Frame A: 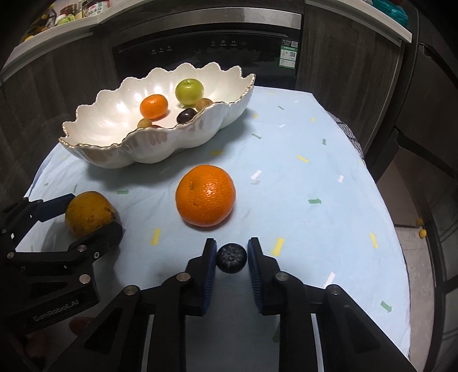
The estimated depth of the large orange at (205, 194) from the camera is 11.6 cm.
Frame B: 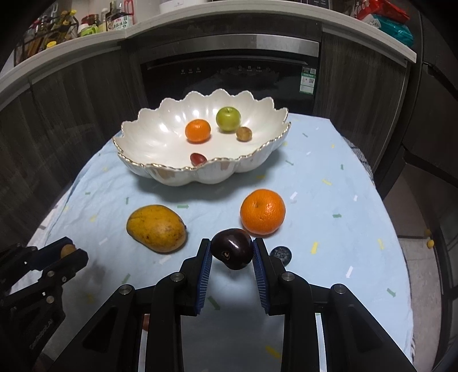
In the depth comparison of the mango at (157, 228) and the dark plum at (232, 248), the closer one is the dark plum.
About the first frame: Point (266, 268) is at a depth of 8.8 cm.
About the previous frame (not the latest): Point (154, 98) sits 21.8 cm from the camera.
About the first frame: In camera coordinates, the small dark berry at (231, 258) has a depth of 11.3 cm.
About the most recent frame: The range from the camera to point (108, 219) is 19.9 cm.
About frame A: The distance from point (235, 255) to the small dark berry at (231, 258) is 0.3 cm.
